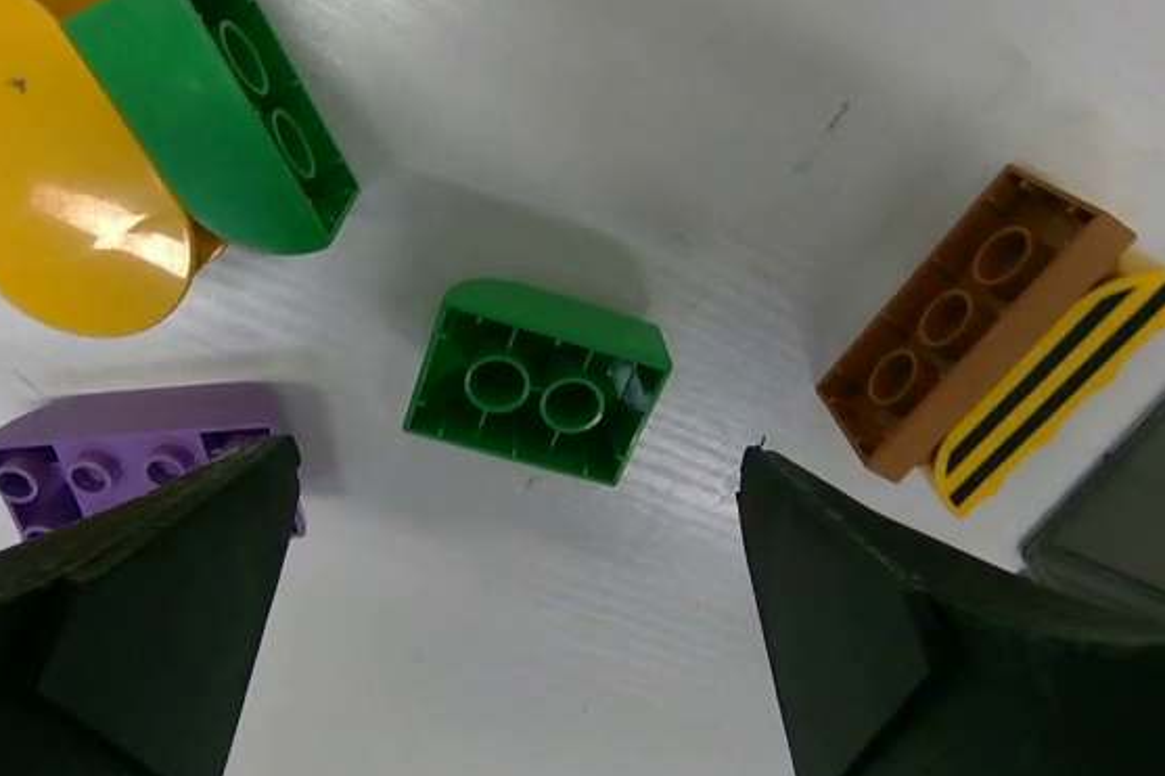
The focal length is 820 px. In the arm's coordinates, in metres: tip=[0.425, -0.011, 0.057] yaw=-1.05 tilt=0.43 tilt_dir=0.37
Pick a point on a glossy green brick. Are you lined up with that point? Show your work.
Glossy green brick: pixel (536, 383)
Where the gripper would land: (510, 407)
Offset right in the picture: about 0.006 m
Offset up in the picture: about 0.005 m
Picture right, in the arm's axes = (cos(yaw), sin(yaw)) = (cos(-1.05), sin(-1.05)) = (0.498, -0.867)
Picture up, in the arm's axes = (-sin(yaw), cos(yaw)) = (0.867, 0.498)
Move = offset right * picture right + offset up * picture up = 0.006 * (0.498, -0.867) + 0.005 * (0.867, 0.498) = (0.007, -0.003) m
Target = tip + move = (0.425, -0.011) + (0.007, -0.003) = (0.432, -0.014) m
Distance to move = sqrt(0.007^2 + (-0.003)^2) = 0.008 m
Lined up (within 0.02 m)? 0.008 < 0.02, so yes
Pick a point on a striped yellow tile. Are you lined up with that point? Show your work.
Striped yellow tile: pixel (1059, 383)
Where the gripper would land: (510, 407)
Offset right in the picture: about 0.108 m
Offset up in the picture: about 0.009 m
Picture right, in the arm's axes = (cos(yaw), sin(yaw)) = (cos(-1.05), sin(-1.05)) = (0.498, -0.867)
Picture up, in the arm's axes = (-sin(yaw), cos(yaw)) = (0.867, 0.498)
Move = offset right * picture right + offset up * picture up = 0.108 * (0.498, -0.867) + 0.009 * (0.867, 0.498) = (0.062, -0.089) m
Target = tip + move = (0.425, -0.011) + (0.062, -0.089) = (0.487, -0.100) m
Distance to move = sqrt(0.062^2 + (-0.089)^2) = 0.108 m
Lined up (within 0.02 m)? 0.108 >= 0.02, so no
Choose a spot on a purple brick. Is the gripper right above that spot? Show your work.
Purple brick: pixel (107, 457)
Where the gripper would land: (510, 407)
Offset right in the picture: about -0.085 m
Offset up in the picture: about -0.012 m
Picture right, in the arm's axes = (cos(yaw), sin(yaw)) = (cos(-1.05), sin(-1.05)) = (0.498, -0.867)
Picture up, in the arm's axes = (-sin(yaw), cos(yaw)) = (0.867, 0.498)
Move = offset right * picture right + offset up * picture up = -0.085 * (0.498, -0.867) + (-0.012) * (0.867, 0.498) = (-0.053, 0.068) m
Target = tip + move = (0.425, -0.011) + (-0.053, 0.068) = (0.372, 0.057) m
Distance to move = sqrt((-0.053)^2 + 0.068^2) = 0.086 m
Lined up (within 0.02 m)? 0.086 >= 0.02, so no
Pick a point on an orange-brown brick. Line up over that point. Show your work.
Orange-brown brick: pixel (965, 346)
Where the gripper would land: (510, 407)
Offset right in the picture: about 0.092 m
Offset up in the picture: about 0.013 m
Picture right, in the arm's axes = (cos(yaw), sin(yaw)) = (cos(-1.05), sin(-1.05)) = (0.498, -0.867)
Picture up, in the arm's axes = (-sin(yaw), cos(yaw)) = (0.867, 0.498)
Move = offset right * picture right + offset up * picture up = 0.092 * (0.498, -0.867) + 0.013 * (0.867, 0.498) = (0.057, -0.073) m
Target = tip + move = (0.425, -0.011) + (0.057, -0.073) = (0.482, -0.084) m
Distance to move = sqrt(0.057^2 + (-0.073)^2) = 0.093 m
Lined up before the move (within 0.02 m)? 0.093 >= 0.02, so no
